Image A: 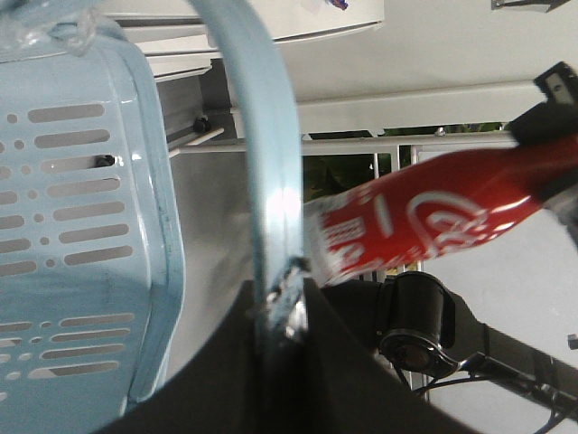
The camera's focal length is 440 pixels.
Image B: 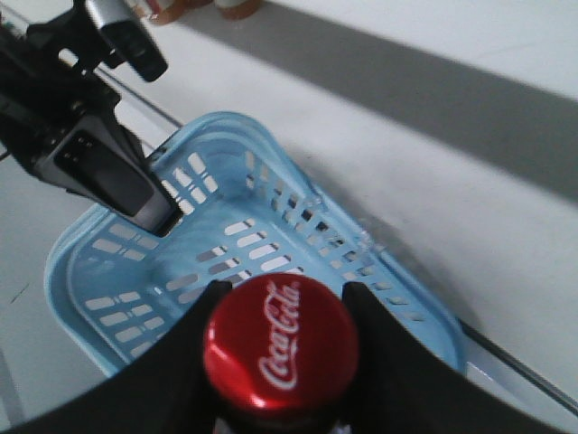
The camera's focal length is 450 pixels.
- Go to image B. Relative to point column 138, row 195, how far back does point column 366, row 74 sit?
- about 28.3 cm
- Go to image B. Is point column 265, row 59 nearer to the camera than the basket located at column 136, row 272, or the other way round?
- the basket located at column 136, row 272
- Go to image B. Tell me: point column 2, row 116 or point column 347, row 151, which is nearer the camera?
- point column 2, row 116
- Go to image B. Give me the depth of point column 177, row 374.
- about 7.5 cm
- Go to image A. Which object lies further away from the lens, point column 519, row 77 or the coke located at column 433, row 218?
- point column 519, row 77
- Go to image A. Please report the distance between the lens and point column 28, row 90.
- about 26.7 cm
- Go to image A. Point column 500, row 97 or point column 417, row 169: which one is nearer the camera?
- point column 417, row 169
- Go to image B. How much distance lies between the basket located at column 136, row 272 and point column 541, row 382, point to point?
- about 33.8 cm
